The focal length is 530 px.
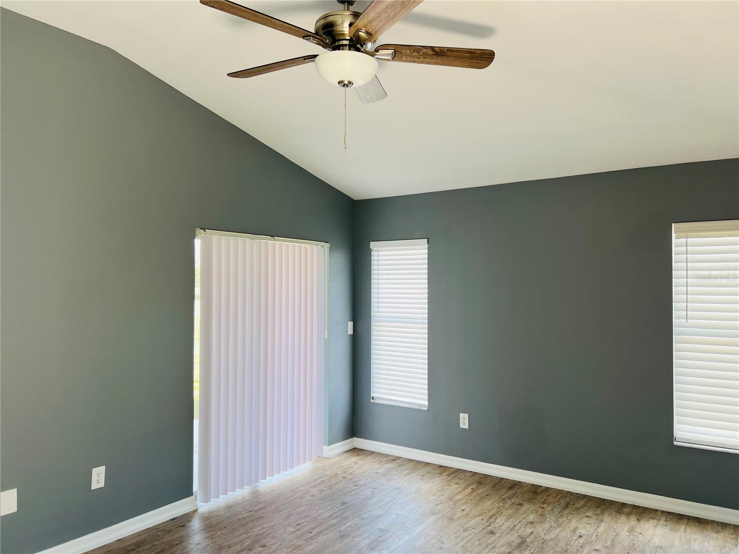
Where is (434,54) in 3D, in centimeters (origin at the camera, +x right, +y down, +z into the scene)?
(24, -82, 194)

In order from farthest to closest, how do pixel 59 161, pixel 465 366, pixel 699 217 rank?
pixel 465 366 > pixel 699 217 > pixel 59 161

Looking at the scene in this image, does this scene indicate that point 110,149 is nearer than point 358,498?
Yes

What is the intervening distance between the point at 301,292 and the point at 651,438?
2.75m

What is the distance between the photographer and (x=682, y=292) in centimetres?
349

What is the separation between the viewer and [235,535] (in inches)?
124

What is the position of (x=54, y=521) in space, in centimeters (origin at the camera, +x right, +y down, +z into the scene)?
(-169, 131, 281)

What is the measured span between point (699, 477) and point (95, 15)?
4.46m

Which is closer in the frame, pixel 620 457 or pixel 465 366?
pixel 620 457

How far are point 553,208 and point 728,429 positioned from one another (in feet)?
6.03

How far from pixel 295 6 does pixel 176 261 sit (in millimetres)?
1810

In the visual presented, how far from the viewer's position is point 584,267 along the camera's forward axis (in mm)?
3805

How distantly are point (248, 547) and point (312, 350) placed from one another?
1729 millimetres

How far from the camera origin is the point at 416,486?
3.93 metres

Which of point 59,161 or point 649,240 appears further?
point 649,240

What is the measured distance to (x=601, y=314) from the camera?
3734 mm

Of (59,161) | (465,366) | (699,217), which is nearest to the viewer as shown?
(59,161)

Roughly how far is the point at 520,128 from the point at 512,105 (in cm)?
30

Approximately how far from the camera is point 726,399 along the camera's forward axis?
132 inches

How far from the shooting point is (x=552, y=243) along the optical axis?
155 inches

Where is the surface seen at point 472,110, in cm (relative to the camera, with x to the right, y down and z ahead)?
(62, -100, 315)

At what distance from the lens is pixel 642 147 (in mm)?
3348

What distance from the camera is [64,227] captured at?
289 cm
